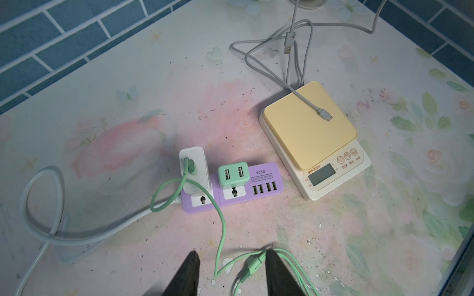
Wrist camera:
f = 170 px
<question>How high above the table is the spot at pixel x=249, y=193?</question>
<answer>It's 1 in up.</answer>
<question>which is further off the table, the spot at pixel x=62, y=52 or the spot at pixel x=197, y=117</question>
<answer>It's the spot at pixel x=62, y=52.</answer>
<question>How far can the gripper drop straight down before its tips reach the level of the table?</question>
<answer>The tips are 7 in up.</answer>
